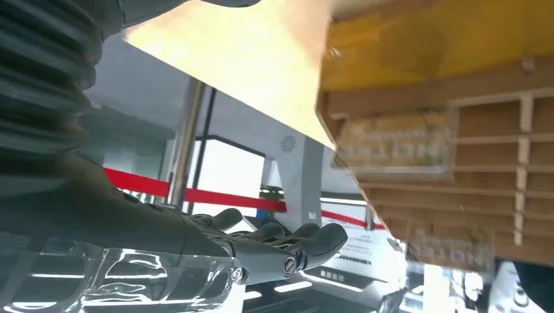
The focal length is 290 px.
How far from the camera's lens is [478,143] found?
0.153m

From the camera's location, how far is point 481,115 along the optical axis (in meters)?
0.141

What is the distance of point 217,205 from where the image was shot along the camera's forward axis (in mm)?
1225

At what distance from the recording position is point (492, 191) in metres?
0.159

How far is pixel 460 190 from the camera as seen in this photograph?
170mm

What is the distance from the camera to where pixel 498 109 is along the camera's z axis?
0.447ft

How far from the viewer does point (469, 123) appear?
0.143 m

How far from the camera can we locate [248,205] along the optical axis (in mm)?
1264
